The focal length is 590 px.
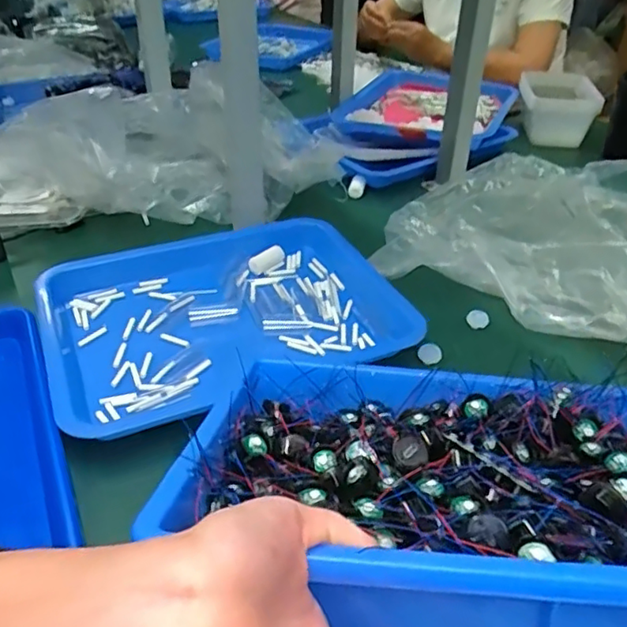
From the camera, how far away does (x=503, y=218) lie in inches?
28.63

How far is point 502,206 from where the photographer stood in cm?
75.5

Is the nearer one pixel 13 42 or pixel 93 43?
pixel 13 42

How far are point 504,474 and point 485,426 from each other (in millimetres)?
52

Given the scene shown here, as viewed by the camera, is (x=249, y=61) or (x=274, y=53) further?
(x=274, y=53)

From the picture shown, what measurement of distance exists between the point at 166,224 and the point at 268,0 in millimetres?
2099

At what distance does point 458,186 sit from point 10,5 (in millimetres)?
1350

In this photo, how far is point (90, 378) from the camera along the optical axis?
530mm

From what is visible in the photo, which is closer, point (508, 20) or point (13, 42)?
point (13, 42)

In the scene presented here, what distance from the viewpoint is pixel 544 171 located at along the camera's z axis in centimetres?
89.7

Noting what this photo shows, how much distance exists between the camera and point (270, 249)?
687 mm

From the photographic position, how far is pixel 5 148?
769mm

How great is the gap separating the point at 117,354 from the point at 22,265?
9.63 inches

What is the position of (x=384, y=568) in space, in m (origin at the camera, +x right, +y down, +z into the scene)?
(0.030, 0.106, 0.246)

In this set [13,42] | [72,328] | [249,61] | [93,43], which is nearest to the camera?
[72,328]

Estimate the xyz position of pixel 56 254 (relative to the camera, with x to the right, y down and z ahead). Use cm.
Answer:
(-30.9, -7.1, 71.6)

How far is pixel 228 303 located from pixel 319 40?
118.5 cm

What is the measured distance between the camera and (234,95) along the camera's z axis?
0.771 m

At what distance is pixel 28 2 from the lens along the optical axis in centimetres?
146.0

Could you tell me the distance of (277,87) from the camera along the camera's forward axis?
1270mm

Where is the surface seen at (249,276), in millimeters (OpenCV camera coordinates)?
(-71, -41, 667)

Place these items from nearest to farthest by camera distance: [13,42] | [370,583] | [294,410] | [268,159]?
[370,583], [294,410], [268,159], [13,42]

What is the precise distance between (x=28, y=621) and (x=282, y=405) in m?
0.265
